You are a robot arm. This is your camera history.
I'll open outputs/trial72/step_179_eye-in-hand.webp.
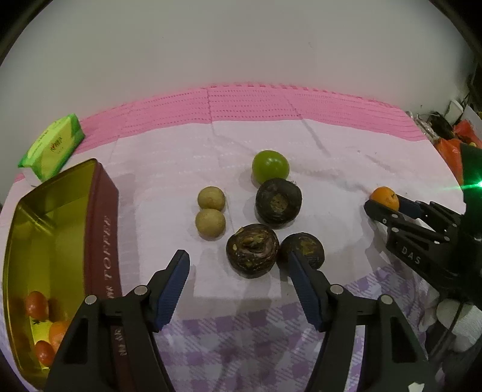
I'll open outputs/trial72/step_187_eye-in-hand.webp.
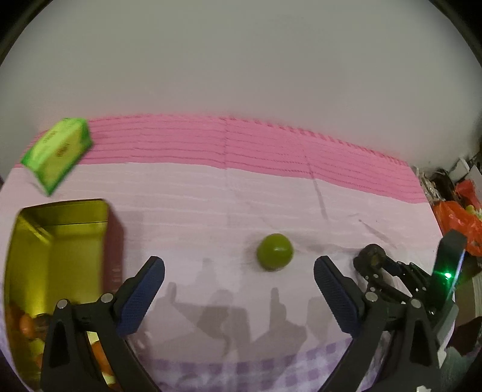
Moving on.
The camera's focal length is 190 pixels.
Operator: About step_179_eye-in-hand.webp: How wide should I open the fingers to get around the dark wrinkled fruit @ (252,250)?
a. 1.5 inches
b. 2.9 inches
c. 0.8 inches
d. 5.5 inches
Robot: a
